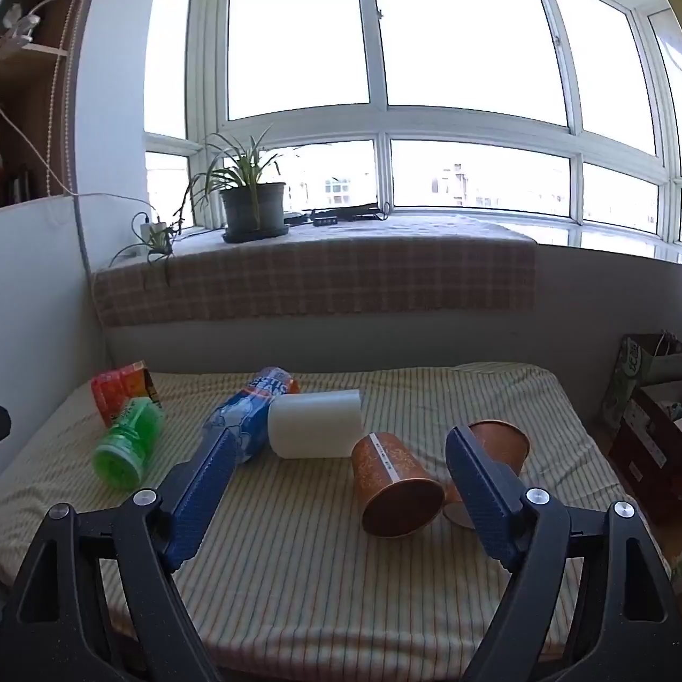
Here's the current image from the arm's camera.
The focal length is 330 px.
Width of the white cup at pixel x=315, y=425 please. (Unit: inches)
3.8 in.
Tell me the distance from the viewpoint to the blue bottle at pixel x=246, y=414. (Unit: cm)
33.0 cm.
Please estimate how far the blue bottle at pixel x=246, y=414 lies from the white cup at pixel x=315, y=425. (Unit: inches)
3.0 in.
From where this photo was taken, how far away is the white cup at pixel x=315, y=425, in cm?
31.1 cm.
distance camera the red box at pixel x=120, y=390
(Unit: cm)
36.9 cm.
